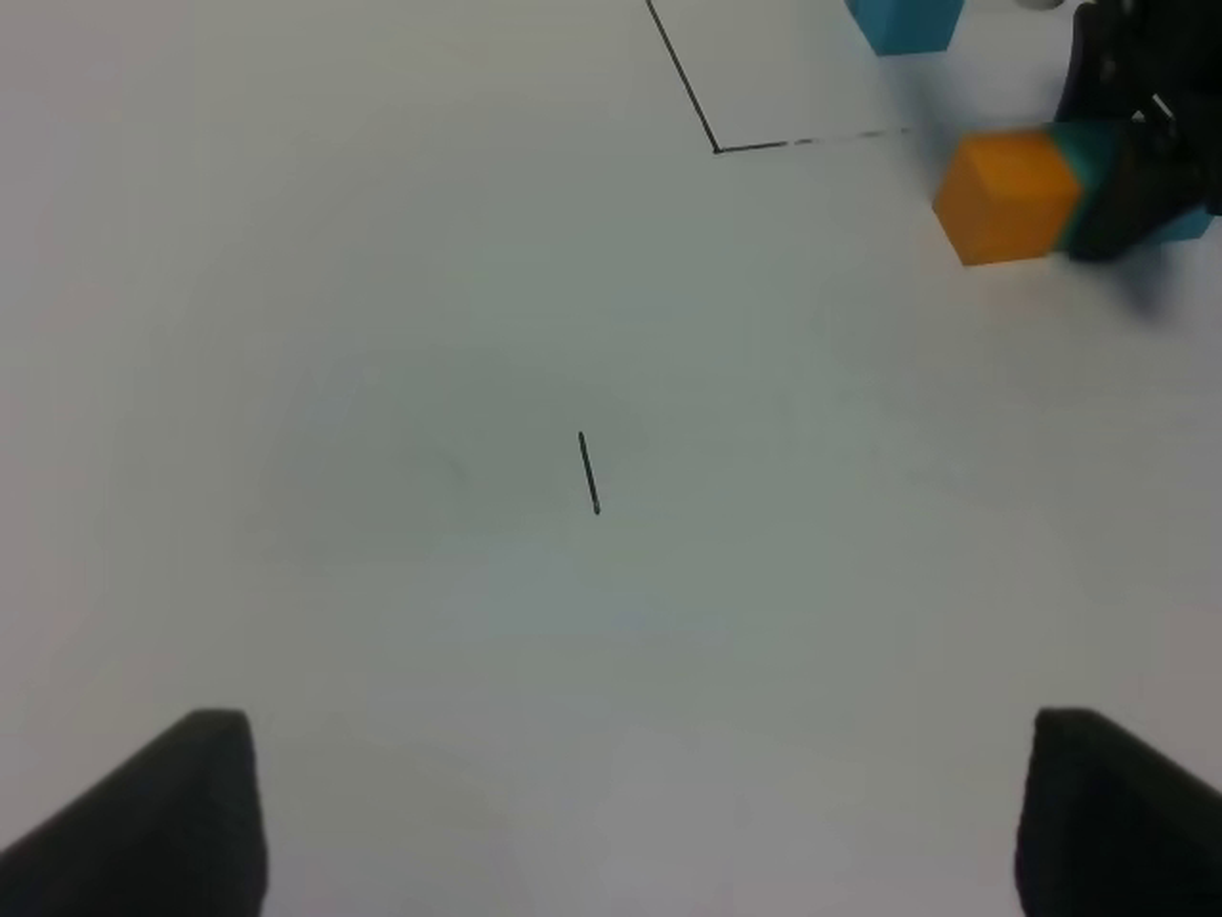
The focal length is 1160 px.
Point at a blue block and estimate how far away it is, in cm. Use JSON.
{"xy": [902, 27], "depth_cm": 58.0}
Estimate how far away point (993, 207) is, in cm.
50.1
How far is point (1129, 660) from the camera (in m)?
0.404
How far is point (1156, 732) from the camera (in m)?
0.390
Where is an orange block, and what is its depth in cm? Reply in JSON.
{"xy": [1007, 199], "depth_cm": 49.6}
